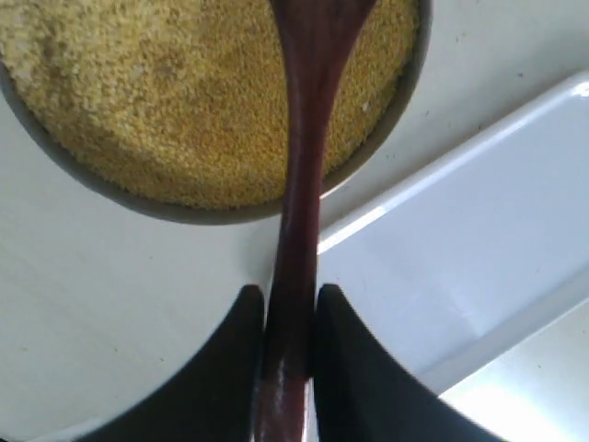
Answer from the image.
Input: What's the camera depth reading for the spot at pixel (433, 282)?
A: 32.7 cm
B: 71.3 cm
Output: A: 32.7 cm
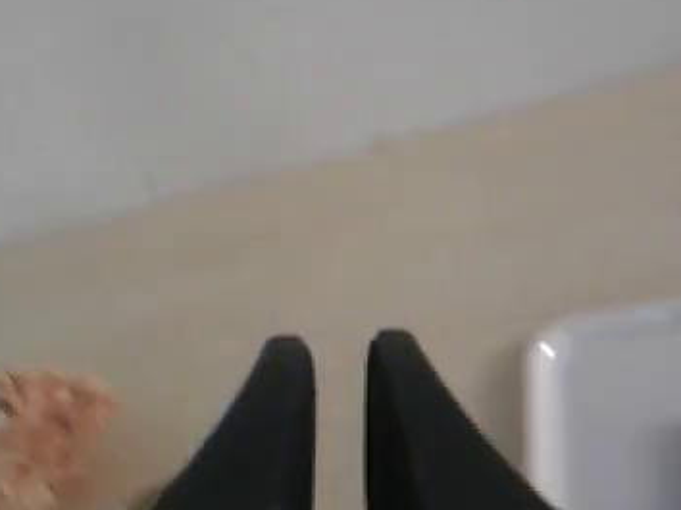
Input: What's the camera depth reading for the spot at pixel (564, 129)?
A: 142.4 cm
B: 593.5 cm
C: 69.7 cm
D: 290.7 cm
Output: C: 69.7 cm
